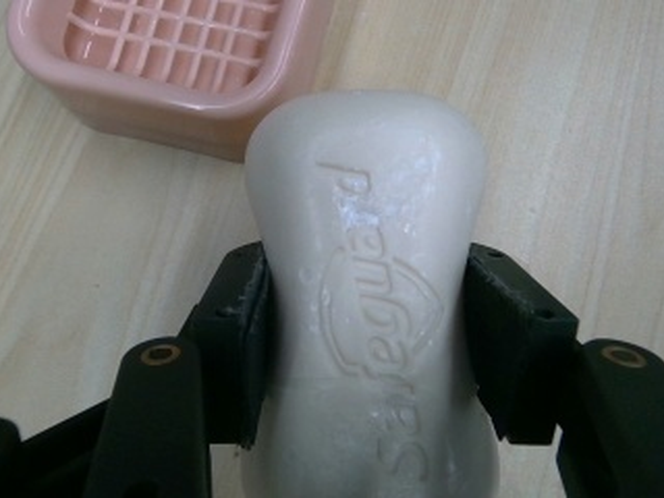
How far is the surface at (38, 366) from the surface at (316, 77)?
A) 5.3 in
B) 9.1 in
A)
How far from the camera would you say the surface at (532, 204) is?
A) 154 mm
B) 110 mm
A)
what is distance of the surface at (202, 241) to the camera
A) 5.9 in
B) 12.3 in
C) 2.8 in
A)
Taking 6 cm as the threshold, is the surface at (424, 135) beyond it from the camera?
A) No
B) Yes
B)
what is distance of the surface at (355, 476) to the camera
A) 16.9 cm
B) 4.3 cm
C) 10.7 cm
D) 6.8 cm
D)
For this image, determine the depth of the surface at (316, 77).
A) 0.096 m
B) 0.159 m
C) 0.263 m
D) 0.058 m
B)
